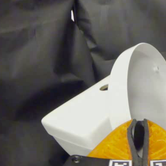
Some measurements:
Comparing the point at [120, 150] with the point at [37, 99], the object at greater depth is the point at [37, 99].
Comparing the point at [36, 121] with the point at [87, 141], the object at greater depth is the point at [36, 121].
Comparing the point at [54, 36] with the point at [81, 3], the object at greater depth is the point at [81, 3].
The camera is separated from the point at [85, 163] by 74 mm.
